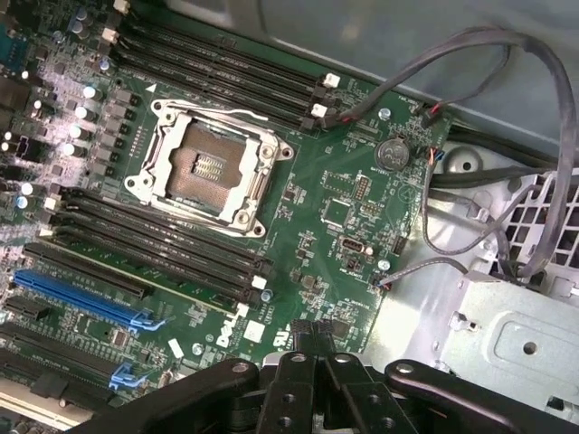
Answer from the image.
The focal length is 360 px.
How far away does the drive cage near [516, 334] sit from the point where this was shot? Spell it out. Answer: Sixteen centimetres.
does the point at [33, 56] sit further than 10 centimetres away from the lens Answer: Yep.
distance camera the thin green strip near [185, 286]
Spell it out. Answer: Twenty-three centimetres.
which is nearer, the point at [270, 413] or the point at [53, 201] Answer: The point at [270, 413].
How far does the camera sit from the point at [383, 349]? Spell it out. Answer: Twenty-six centimetres.
So how far away from us is the point at [52, 158] in this picture? Spell it out. Answer: Twenty-five centimetres.
Depth estimate for the point at [66, 129], please. Spell it out. Answer: Twenty-five centimetres.
